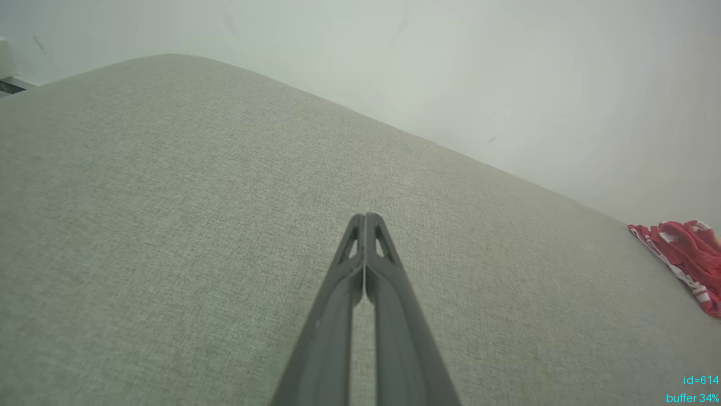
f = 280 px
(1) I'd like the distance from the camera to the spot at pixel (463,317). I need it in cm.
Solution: Roughly 20.3 centimeters.
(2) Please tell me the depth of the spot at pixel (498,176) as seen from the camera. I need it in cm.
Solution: Maybe 42.9 centimeters.
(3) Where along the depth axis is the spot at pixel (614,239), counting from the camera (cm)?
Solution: It's about 40.2 centimeters away.
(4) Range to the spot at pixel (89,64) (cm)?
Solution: Roughly 59.0 centimeters from the viewpoint.
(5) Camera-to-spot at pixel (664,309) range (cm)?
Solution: Estimated at 30.4 centimeters.
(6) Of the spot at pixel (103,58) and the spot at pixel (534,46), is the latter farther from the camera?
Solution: nope
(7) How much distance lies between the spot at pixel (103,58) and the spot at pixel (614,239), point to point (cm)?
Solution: Looks like 105.6 centimeters.
